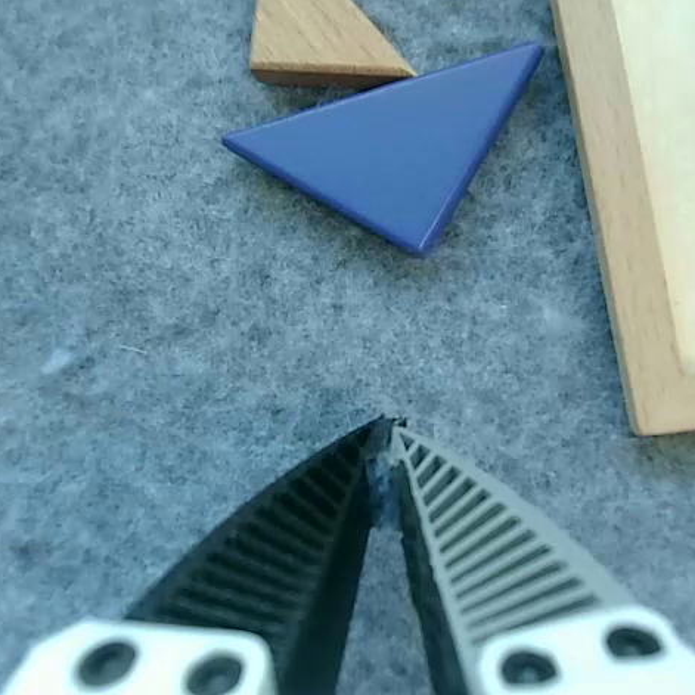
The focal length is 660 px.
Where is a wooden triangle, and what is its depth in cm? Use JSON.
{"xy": [322, 39], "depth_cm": 13.2}
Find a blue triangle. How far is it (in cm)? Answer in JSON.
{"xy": [394, 151], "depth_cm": 12.7}
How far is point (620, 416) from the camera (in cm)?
12.9
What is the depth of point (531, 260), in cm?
13.2
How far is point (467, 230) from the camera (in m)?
0.134
